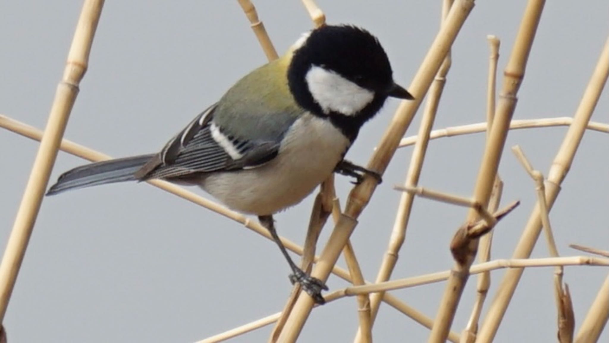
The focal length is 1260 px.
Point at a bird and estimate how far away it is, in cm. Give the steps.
Pixel: (271, 131)
Endpoints: (49, 195), (390, 70)
Size in the image = sqrt((390 - 49)**2 + (195 - 70)**2) = 363 px
Physical size ~ 12.7 cm
Depth = focal length * physical size / size in the image = 1260 * 12.7 / 363 = 44.1 cm
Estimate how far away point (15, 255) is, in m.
0.345
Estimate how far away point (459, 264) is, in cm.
32.4
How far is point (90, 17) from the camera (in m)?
0.358
